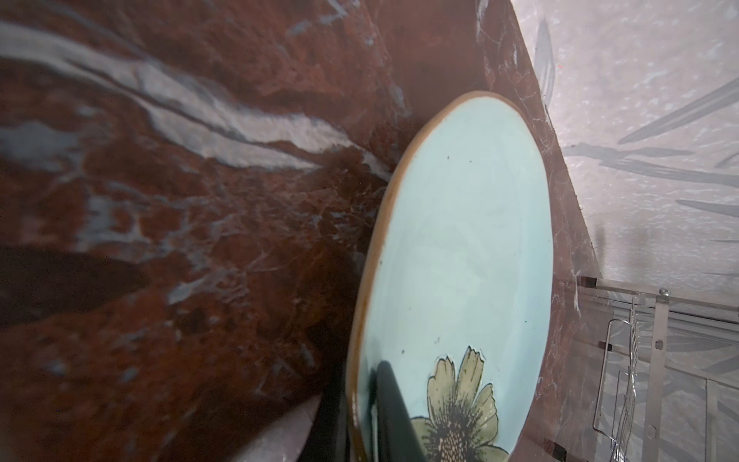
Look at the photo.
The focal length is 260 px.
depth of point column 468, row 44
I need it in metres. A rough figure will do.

Around 0.15 m.

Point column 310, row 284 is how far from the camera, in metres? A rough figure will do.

Around 0.09 m.

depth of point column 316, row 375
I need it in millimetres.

Around 95 mm.

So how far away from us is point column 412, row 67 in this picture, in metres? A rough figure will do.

Around 0.12 m.

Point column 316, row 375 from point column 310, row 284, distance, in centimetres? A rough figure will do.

Around 3 cm.

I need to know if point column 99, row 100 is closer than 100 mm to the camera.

Yes.

